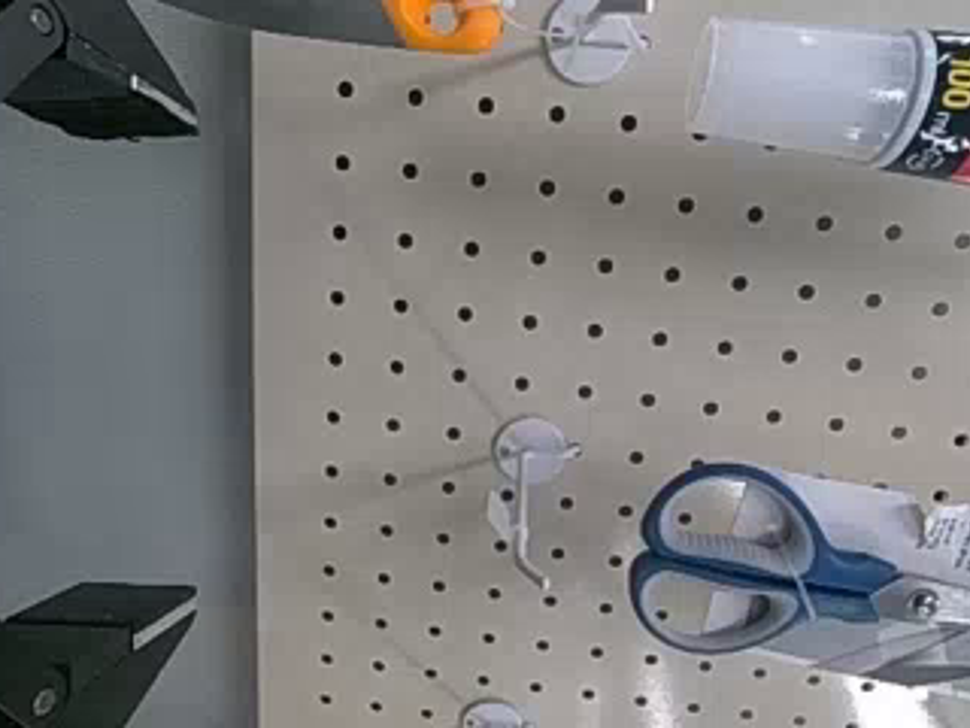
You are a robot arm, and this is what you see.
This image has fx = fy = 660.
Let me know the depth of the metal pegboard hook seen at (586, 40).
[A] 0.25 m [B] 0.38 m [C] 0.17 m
A
